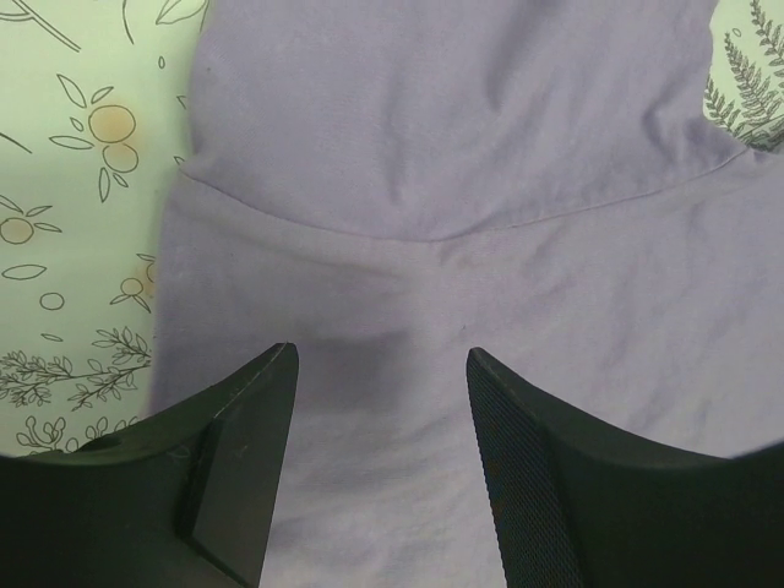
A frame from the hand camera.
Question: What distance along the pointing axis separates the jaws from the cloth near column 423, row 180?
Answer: About 2.4in along the axis.

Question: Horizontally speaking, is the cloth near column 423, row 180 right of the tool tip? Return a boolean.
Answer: True

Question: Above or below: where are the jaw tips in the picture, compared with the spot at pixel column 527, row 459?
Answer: In the picture, the jaw tips are above the spot at pixel column 527, row 459.

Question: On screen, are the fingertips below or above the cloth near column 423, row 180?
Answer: The fingertips appear below the cloth near column 423, row 180 in the image.

